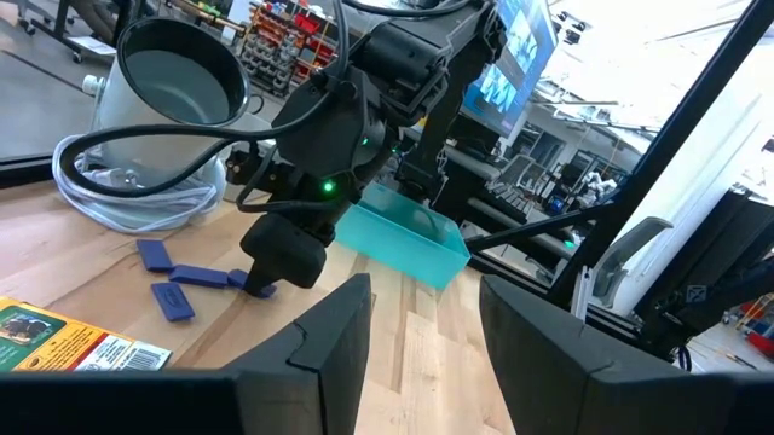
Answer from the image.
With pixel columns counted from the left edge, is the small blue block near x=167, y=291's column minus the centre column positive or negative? negative
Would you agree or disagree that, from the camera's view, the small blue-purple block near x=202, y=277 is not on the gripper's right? agree
